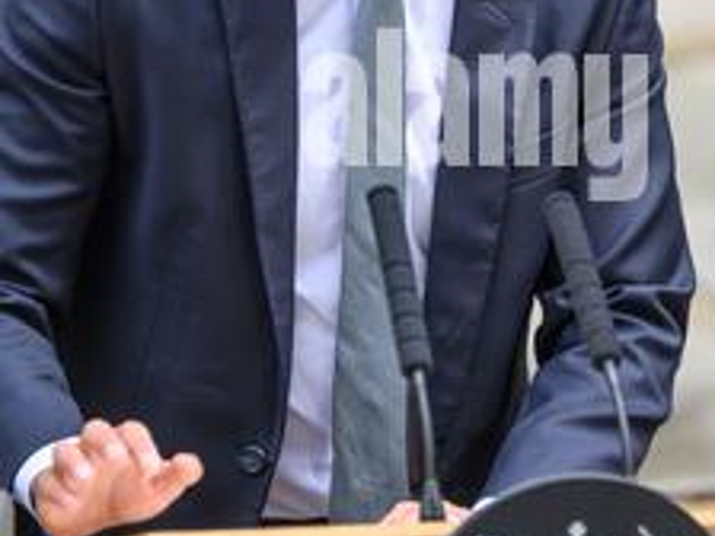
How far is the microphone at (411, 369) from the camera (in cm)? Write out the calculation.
Opposite edges: (386, 183), (436, 521)
Real size parallel to the image plane ≈ 27.9 cm
Size in the image = √((436 - 386)² + (521 - 183)²) = 342 px
Focal length ≈ 8200 px
Depth = focal length × real size / size in the image = 8200 × 27.9 / 342 = 668.9 cm
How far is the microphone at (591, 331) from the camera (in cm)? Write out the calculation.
Opposite edges: (551, 193), (634, 472)
Real size parallel to the image plane ≈ 24.6 cm
Size in the image = √((634 - 551)² + (472 - 193)²) = 291 px
Depth = focal length × real size / size in the image = 8200 × 24.6 / 291 = 693.2 cm
